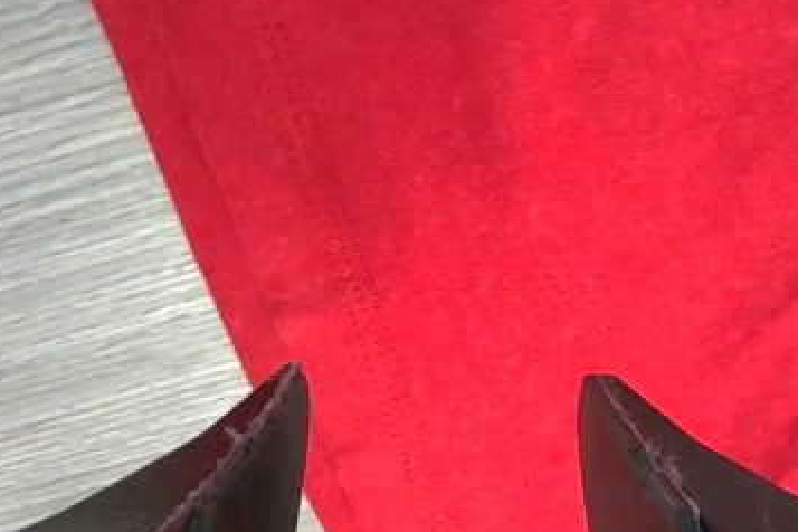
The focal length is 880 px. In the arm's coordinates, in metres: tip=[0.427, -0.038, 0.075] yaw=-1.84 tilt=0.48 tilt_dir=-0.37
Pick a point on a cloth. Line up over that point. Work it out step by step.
Cloth: pixel (490, 182)
Where the gripper would land: (437, 257)
Gap right in the image ~ 0.013 m
Gap up in the image ~ 0.018 m
Image right, in the arm's axes = (cos(yaw), sin(yaw)) = (cos(-1.84), sin(-1.84)) = (-0.266, -0.964)
Image up, in the arm's axes = (-sin(yaw), cos(yaw)) = (0.964, -0.266)
Move = gap right * image right + gap up * image up = 0.013 * (-0.266, -0.964) + 0.018 * (0.964, -0.266) = (0.014, -0.017) m
Goal = tip + move = (0.427, -0.038) + (0.014, -0.017) = (0.441, -0.055) m
Length of the move = sqrt(0.014**2 + (-0.017)**2) = 0.022 m
Already lined up (within 0.02 m)? 0.022 >= 0.02, so no
